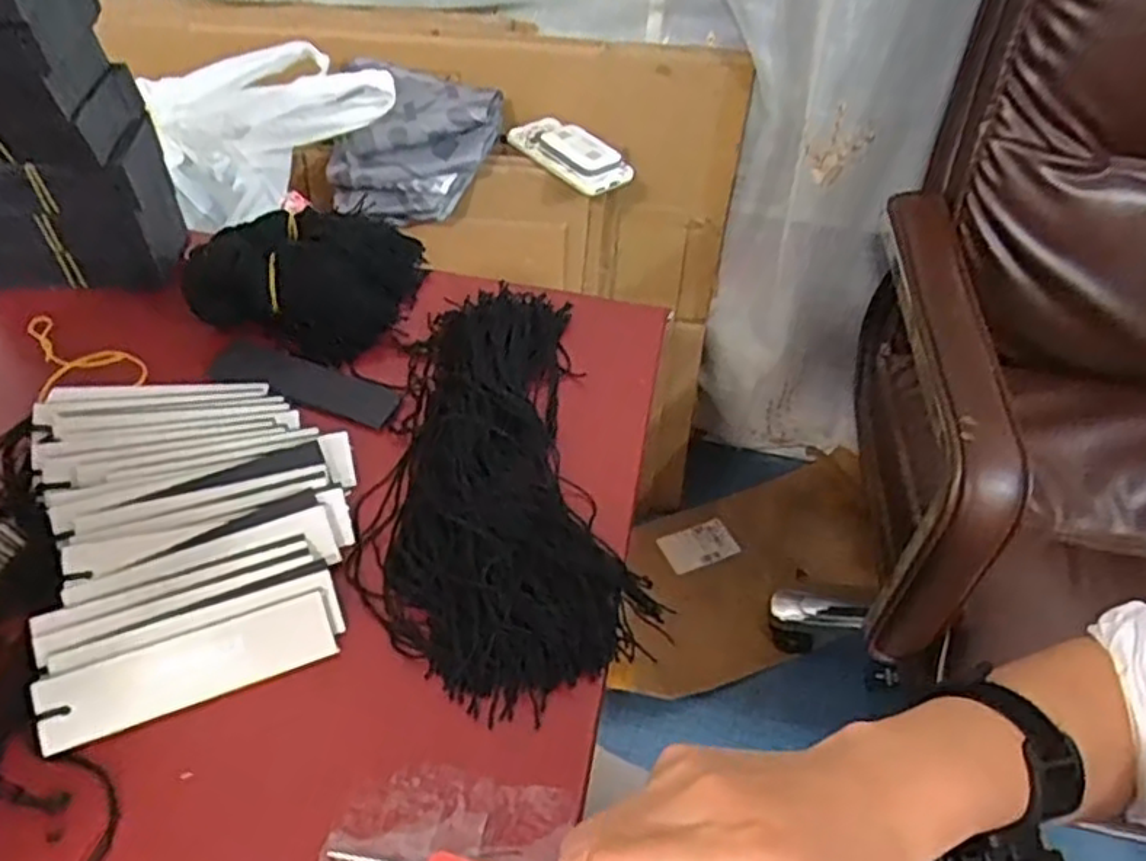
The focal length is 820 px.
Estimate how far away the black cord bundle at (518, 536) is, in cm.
47.7
